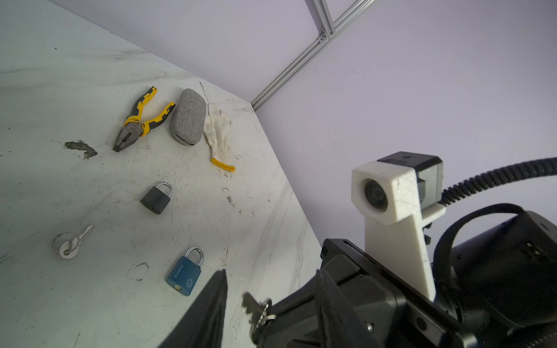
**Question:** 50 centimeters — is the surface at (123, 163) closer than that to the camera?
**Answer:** yes

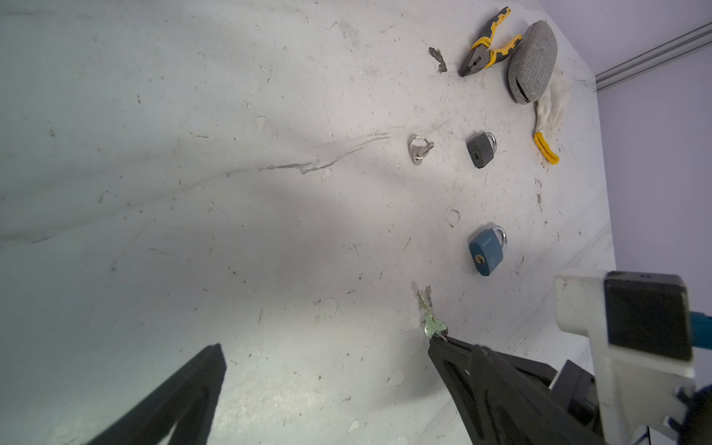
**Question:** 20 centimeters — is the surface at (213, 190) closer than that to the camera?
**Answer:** yes

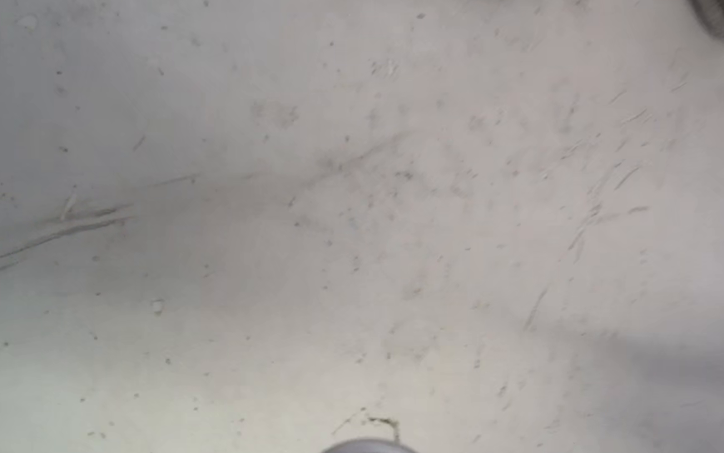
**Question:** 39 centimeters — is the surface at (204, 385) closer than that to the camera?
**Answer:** yes

